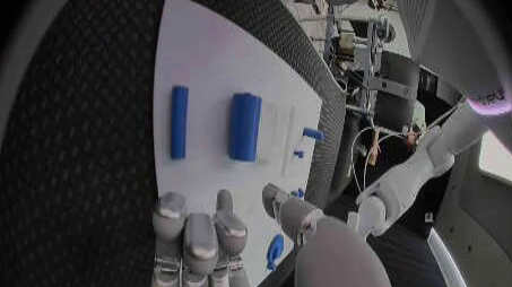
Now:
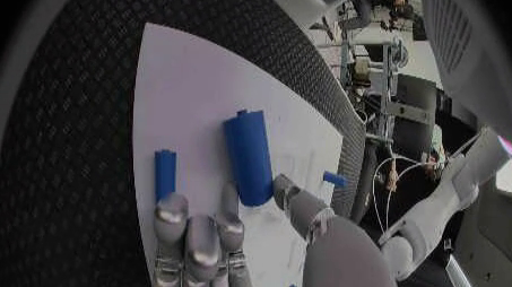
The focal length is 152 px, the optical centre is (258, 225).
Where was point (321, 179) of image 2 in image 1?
[301, 133]
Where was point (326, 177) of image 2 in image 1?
[306, 132]
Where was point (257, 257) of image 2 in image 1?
[249, 195]
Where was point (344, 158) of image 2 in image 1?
[324, 122]
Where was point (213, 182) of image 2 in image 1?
[216, 122]
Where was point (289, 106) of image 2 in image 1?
[276, 69]
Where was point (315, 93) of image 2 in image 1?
[298, 60]
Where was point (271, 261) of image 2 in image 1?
[261, 203]
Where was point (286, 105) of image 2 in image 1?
[273, 68]
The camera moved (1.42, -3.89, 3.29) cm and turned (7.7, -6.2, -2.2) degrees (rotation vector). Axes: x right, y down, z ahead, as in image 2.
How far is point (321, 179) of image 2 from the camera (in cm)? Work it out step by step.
Same point in image 1: (301, 133)
Lens distortion: too large to triangulate
Estimated depth: about 27.3 cm
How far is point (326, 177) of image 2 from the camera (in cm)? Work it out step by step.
Same point in image 1: (306, 132)
Lens distortion: too large to triangulate
Estimated depth: about 26.6 cm
